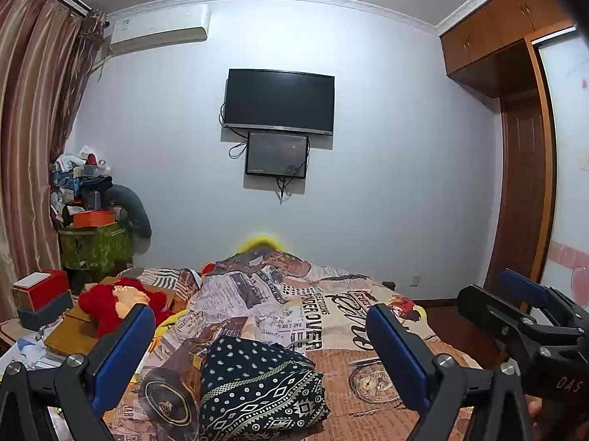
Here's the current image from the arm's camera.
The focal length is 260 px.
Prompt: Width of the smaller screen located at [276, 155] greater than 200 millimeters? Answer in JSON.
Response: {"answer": true}

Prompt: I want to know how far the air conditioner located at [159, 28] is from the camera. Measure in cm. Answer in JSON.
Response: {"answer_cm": 136.5}

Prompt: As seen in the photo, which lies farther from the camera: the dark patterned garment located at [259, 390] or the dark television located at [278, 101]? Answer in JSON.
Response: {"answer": "dark television"}

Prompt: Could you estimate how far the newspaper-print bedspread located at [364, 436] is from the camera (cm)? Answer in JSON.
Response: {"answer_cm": 26.0}

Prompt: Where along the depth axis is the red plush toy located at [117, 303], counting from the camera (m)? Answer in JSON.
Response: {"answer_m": 0.636}

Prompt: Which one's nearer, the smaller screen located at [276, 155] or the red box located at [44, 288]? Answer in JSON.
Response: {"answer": "red box"}

